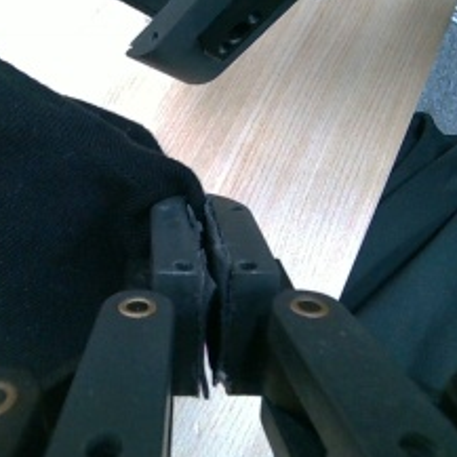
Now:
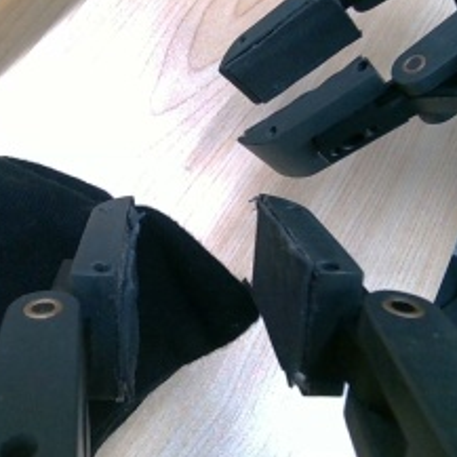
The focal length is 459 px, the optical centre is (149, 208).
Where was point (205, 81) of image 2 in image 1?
out of view
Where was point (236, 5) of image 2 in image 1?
out of view
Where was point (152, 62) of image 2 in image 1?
out of view
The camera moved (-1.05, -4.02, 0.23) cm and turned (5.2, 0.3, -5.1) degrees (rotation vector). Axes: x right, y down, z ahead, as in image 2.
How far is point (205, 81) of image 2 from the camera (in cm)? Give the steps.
Same point in image 1: out of view, so can't triangulate
Depth ≈ 19.0 cm
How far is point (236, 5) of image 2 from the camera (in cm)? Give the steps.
Same point in image 1: out of view, so can't triangulate
Depth ≈ 20.7 cm
